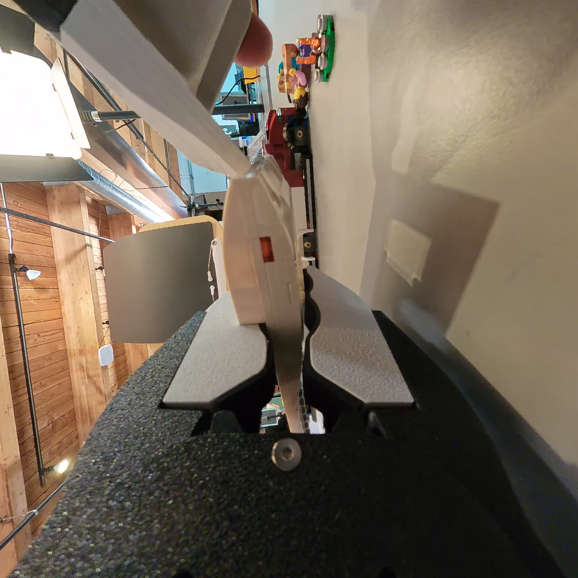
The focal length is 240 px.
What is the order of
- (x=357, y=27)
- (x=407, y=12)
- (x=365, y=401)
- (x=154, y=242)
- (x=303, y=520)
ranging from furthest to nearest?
(x=154, y=242) > (x=357, y=27) > (x=407, y=12) > (x=365, y=401) > (x=303, y=520)

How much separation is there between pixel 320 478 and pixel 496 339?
0.059m

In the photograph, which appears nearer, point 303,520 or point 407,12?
point 303,520

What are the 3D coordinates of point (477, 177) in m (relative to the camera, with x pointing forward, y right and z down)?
(0.067, 0.052, -0.031)

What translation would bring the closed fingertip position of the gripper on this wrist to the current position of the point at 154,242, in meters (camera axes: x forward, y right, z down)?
(0.471, -0.340, -0.109)

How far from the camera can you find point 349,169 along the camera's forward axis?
15.0 centimetres

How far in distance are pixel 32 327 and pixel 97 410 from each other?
50.34 inches

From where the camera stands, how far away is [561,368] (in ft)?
0.171

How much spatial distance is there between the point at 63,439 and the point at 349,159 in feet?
14.172

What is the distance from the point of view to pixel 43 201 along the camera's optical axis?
3053 mm

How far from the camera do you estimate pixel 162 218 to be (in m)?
4.728

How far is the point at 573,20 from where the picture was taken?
0.044m

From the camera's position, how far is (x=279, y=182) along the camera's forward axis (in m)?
0.088

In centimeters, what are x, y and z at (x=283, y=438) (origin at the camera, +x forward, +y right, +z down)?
(5.2, -0.1, 3.2)

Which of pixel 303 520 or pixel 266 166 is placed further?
pixel 266 166

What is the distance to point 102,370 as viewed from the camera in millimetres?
3193

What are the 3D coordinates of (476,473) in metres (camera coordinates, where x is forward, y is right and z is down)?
(0.050, 0.039, 0.038)

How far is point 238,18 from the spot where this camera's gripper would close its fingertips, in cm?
11.0

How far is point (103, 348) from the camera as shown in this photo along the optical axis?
10.446 feet

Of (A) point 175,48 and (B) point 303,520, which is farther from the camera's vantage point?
(A) point 175,48

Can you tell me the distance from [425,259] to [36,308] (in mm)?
3968

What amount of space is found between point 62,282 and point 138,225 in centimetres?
209.3

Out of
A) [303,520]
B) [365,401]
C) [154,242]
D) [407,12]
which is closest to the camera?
[303,520]

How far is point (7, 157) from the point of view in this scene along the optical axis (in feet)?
1.758

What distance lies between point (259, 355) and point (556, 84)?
91mm

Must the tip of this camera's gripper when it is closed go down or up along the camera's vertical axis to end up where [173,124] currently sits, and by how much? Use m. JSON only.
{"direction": "up", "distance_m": 0.039}

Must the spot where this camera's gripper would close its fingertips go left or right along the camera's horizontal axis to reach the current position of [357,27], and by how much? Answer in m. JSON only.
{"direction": "right", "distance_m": 0.035}
